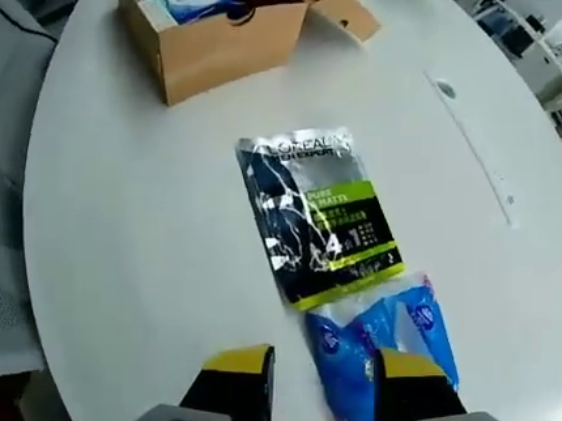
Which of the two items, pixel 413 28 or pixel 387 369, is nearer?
pixel 387 369

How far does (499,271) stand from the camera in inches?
10.47

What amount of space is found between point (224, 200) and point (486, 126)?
454mm

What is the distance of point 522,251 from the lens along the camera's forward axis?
28.9 centimetres

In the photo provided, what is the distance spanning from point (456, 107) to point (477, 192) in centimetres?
16.0

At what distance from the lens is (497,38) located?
7.966 ft

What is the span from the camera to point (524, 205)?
327mm

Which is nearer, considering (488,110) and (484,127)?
(484,127)

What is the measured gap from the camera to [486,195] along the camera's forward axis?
1.005 ft

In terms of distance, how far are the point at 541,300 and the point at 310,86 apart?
1.529ft

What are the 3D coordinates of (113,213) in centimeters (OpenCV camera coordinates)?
(-14.5, 0.2, 20.6)

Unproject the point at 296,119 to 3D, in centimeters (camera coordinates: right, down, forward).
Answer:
(1.4, -9.4, 27.6)

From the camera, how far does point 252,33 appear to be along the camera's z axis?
22.6 centimetres

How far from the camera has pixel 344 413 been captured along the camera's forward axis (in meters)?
0.165

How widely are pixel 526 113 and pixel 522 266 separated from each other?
482mm

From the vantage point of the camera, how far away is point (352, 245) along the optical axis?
235 millimetres

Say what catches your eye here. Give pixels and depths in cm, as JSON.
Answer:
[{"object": "dark sachet", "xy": [318, 216], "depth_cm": 23.6}, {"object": "blue pouch", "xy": [344, 371], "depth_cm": 16.9}]

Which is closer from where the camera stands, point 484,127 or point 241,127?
point 241,127
